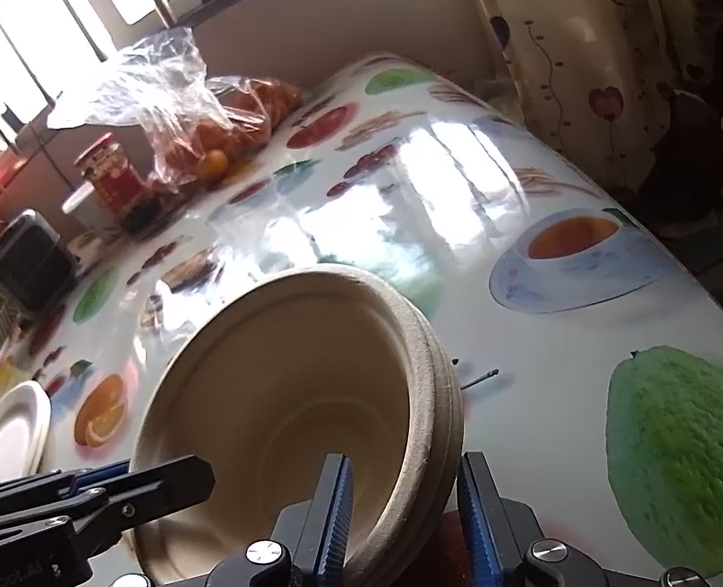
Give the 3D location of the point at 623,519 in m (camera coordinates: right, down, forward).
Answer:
(0.086, 0.072, 0.115)

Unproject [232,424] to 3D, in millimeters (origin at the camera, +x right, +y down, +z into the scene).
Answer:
(-57, 55, 183)

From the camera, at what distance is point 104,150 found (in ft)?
1.605

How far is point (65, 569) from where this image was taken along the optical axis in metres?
0.082

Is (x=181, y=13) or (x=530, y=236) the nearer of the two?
(x=530, y=236)

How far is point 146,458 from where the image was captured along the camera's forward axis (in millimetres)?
159

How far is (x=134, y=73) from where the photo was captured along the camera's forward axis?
0.522 metres

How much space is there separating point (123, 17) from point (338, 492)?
0.923 meters

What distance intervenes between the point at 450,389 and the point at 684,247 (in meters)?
0.633

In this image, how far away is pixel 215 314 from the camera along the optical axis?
0.599ft

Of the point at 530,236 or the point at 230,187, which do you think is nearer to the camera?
the point at 530,236

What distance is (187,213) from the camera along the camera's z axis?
1.639 feet

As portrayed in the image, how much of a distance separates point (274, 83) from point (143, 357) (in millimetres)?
427

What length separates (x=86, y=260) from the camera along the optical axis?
23.88 inches

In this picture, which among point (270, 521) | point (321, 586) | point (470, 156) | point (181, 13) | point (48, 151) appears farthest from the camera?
point (48, 151)

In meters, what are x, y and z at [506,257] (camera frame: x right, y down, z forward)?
(0.073, -0.019, 0.220)

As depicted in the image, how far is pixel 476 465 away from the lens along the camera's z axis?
104 mm

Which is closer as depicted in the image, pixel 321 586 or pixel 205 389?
pixel 321 586

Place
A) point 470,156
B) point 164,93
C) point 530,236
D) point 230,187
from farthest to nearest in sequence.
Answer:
point 164,93
point 230,187
point 470,156
point 530,236

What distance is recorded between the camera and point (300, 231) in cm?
33.9

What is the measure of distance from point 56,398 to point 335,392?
344 mm

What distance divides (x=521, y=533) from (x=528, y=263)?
0.155m

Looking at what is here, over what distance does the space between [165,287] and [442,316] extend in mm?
279
